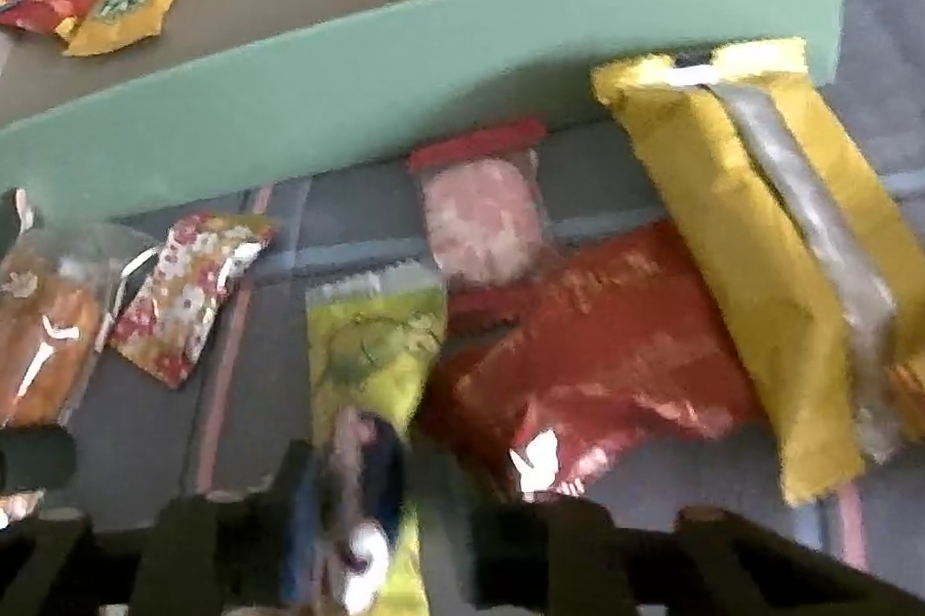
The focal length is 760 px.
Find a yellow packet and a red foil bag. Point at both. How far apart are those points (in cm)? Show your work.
Yellow packet: at (825, 288), depth ≈ 13.9 cm
Red foil bag: at (619, 353), depth ≈ 15.8 cm
Difference across the image ≈ 4.3 cm
Depth difference = 15.8 - 13.9 = 1.9 cm
Total distance = sqrt(difference across the image^2 + depth difference^2) = sqrt(4.3^2 + 1.9^2) = 4.7 cm
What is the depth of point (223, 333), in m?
0.229
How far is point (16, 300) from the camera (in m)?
0.223
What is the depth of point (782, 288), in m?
0.143
